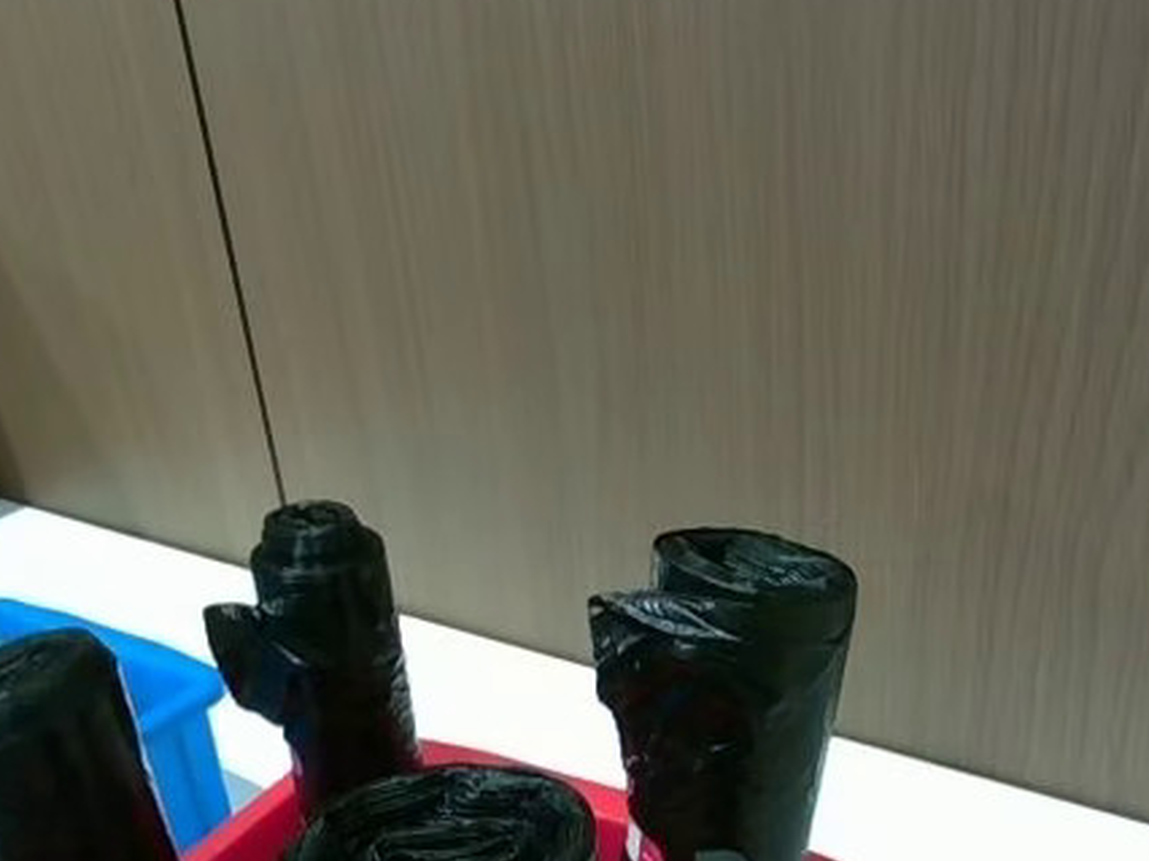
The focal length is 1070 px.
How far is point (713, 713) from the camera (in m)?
0.229
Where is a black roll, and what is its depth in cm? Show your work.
Pixel: (308, 657)
Endpoints: (227, 684), (398, 627)
Apparent span = √((398 - 227)² + (684 - 627)²) = 180 px
True span ≈ 5.3 cm
Distance from the camera = focal length × true span / apparent span = 1070 × 5.3 / 180 = 31.5 cm
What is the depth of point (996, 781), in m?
0.415
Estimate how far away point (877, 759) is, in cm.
43.8
